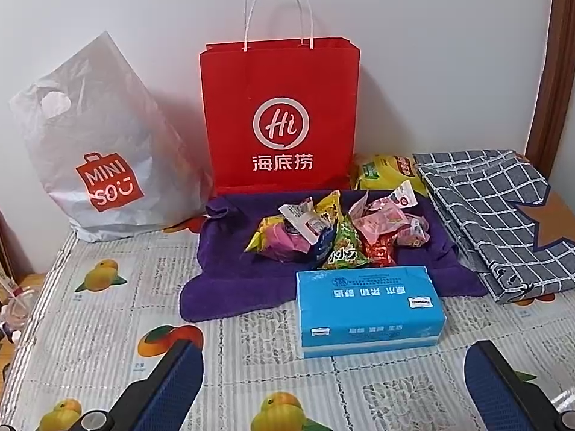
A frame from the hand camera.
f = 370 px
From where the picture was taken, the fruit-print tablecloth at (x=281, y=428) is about 32.3 cm away.
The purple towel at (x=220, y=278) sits 43.4 cm from the camera.
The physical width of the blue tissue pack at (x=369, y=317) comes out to 9.3 cm.
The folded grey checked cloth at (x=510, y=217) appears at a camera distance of 59.2 cm.
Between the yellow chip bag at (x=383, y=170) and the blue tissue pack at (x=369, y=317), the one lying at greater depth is the yellow chip bag.
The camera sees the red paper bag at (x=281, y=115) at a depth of 52.1 cm.
